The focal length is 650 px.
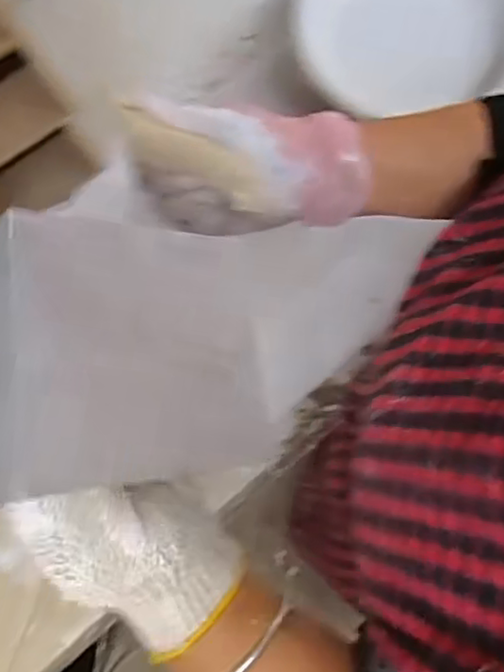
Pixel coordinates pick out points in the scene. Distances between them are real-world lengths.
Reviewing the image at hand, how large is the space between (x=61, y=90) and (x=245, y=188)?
225 millimetres

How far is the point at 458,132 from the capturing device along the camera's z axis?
0.379 metres

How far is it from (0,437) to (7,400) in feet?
0.044

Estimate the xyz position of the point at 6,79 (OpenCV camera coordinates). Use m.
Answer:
(-0.180, -0.191, 0.483)

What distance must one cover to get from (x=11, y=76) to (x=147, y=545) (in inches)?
14.70

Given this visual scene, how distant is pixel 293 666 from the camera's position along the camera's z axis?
12.08 inches

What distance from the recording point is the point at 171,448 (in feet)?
0.890

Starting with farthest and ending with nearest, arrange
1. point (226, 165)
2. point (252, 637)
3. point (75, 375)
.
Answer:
point (226, 165) > point (252, 637) > point (75, 375)

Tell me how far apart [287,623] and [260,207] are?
224mm

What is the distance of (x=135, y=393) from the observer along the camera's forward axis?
0.265m

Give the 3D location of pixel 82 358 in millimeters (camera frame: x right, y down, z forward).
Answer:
(-64, 8, 259)

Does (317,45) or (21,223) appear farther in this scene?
(317,45)

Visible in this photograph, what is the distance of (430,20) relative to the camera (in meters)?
0.634

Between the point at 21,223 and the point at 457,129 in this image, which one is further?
the point at 457,129

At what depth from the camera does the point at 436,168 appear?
1.234 ft

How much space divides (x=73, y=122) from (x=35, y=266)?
13.55 inches

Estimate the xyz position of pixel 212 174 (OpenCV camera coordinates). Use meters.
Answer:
(-0.022, -0.095, 0.377)

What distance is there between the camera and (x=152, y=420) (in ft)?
0.879

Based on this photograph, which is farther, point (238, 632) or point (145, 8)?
point (145, 8)

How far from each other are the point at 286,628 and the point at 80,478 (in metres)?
0.133

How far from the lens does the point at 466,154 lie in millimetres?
374

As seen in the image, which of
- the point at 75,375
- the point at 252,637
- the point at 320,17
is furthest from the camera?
the point at 320,17

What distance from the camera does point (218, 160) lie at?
14.73 inches
